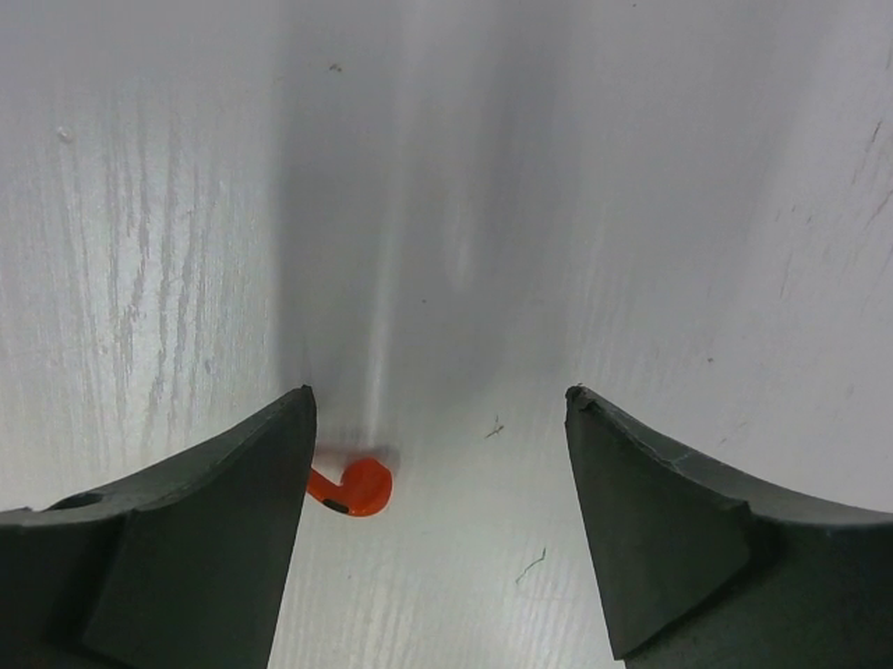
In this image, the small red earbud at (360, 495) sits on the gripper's left.
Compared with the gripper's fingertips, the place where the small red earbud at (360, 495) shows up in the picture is lower.
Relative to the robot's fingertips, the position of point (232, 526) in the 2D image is lower.
